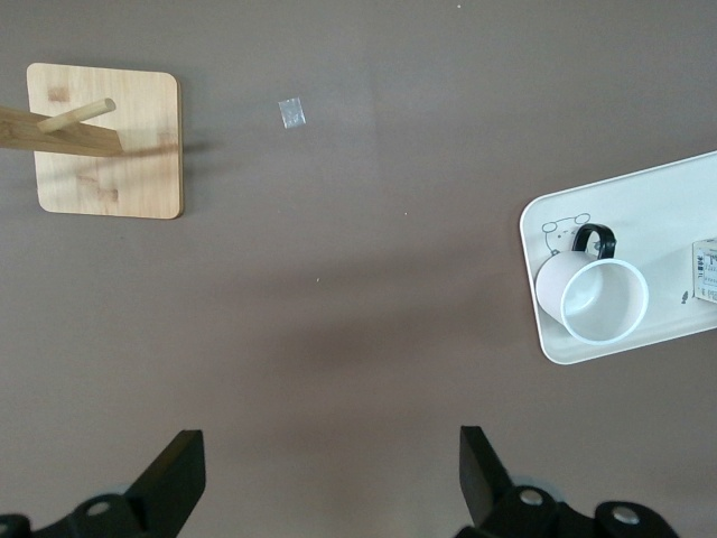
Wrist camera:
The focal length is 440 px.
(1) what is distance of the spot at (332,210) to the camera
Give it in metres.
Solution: Looks like 0.511 metres.
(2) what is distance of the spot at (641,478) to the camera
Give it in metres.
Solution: Looks like 0.597 metres.
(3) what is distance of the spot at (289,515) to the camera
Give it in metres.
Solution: Looks like 0.596 metres.
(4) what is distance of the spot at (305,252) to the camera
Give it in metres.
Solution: Looks like 0.521 metres.
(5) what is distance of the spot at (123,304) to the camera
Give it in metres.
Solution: Looks like 0.529 metres.
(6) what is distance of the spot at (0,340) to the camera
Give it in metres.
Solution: Looks like 0.535 metres.
